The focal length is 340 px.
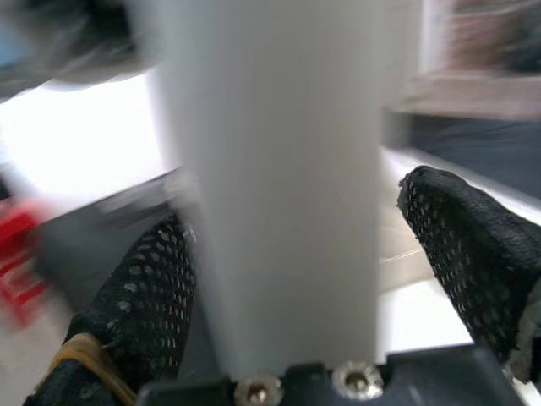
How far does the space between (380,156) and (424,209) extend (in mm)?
25

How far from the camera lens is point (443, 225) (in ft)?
0.260

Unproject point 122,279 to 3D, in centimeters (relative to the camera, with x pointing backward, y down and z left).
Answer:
(-6.9, 1.7, 3.0)

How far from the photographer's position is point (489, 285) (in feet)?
0.209

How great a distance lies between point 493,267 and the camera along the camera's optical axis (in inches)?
2.47

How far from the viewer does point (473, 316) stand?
69mm

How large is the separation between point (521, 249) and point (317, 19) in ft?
0.182

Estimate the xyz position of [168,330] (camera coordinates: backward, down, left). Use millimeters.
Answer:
(-71, 28, 21)

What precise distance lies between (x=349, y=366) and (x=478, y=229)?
0.126 ft

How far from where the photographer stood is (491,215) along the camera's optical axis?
7.1cm

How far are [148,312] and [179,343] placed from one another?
13 millimetres

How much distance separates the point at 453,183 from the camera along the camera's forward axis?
8.5 cm

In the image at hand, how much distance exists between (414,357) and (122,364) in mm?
50

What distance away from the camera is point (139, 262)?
0.241 ft

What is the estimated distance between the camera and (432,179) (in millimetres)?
89

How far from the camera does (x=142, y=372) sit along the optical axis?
63 millimetres

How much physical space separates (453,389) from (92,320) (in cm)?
6.0

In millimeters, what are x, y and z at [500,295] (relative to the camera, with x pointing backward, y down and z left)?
(-61, 18, -41)
